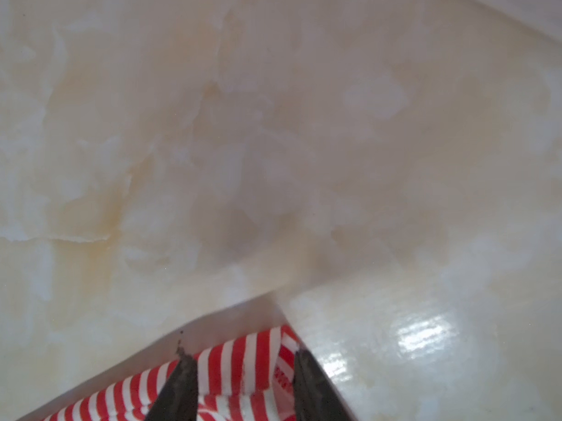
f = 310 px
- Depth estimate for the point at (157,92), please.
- 0.107 m
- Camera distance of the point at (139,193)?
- 0.114 m
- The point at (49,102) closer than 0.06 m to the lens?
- no
